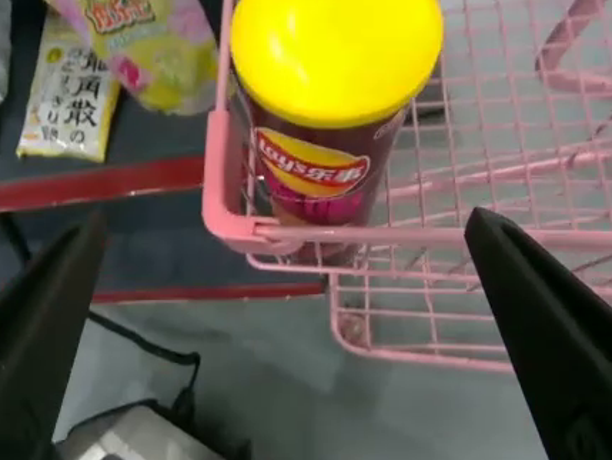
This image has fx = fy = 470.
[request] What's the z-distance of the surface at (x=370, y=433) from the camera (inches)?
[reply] ~34.6 inches.
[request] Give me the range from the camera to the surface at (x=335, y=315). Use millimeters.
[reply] ~805 millimeters.
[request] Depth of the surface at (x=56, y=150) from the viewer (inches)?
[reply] ~21.4 inches.
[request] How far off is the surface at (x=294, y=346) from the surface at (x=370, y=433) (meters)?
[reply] ~0.206 meters.
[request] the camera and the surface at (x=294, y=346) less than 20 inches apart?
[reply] No.
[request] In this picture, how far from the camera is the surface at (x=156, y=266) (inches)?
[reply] ~36.4 inches.
